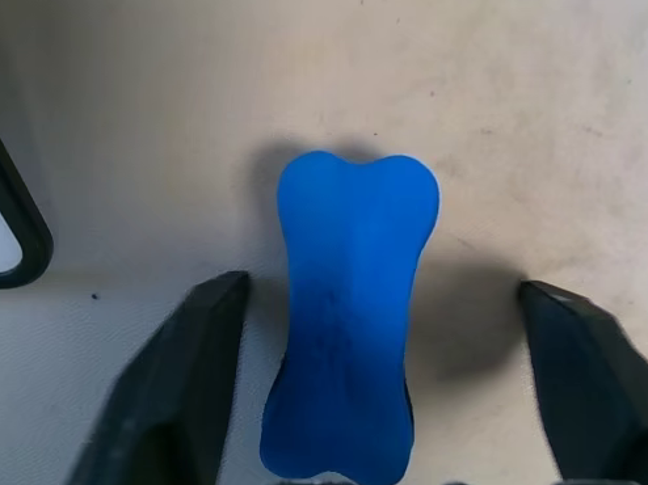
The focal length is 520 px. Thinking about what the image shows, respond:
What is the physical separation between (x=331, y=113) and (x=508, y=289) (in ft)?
0.199

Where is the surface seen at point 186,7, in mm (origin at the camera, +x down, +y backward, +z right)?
(-54, -121, -31)

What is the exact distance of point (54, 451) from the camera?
0.440ft

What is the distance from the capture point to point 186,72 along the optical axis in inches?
4.86

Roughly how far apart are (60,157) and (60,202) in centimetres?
1.1

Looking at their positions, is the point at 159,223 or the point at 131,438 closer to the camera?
the point at 131,438

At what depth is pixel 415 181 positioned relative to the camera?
110mm

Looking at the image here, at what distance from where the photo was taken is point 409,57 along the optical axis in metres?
0.121

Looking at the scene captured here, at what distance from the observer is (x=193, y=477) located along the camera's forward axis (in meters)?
0.084

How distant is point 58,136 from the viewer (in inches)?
4.91

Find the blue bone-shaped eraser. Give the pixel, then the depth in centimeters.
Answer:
(346, 324), 11.2 centimeters

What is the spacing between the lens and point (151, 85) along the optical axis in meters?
0.124

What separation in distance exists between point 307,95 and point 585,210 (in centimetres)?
7.2

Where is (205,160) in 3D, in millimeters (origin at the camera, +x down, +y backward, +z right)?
(-20, -126, -28)

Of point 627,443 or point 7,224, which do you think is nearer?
point 627,443

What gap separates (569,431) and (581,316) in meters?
0.023

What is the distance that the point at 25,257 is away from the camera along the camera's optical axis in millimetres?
124
